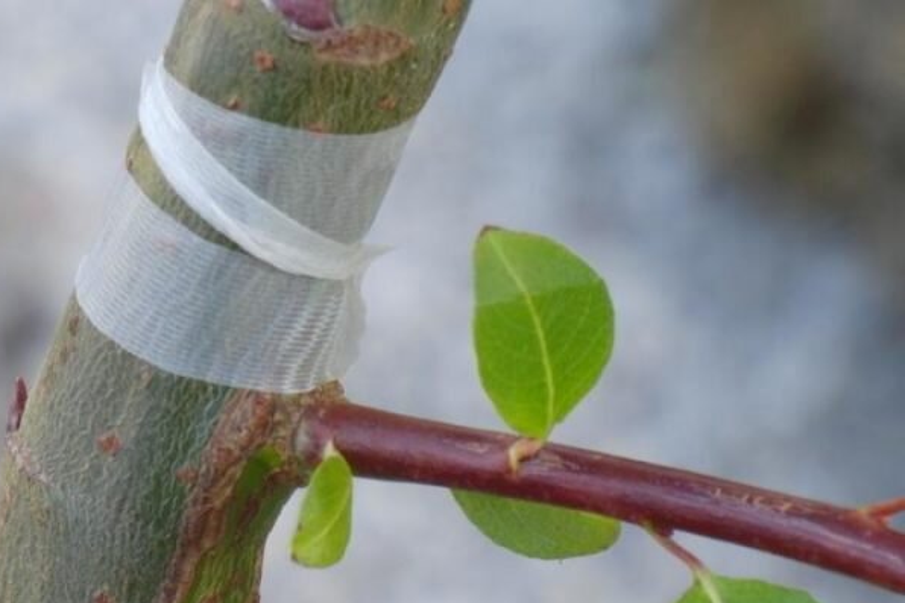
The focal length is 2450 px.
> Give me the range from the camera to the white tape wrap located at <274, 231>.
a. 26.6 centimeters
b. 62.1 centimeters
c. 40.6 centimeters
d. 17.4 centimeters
d.
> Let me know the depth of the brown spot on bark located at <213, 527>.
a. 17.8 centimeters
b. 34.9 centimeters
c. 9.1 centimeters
a.
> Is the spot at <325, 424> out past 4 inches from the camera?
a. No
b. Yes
b.
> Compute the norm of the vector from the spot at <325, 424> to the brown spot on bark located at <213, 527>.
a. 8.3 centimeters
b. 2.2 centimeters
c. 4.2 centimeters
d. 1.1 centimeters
d.
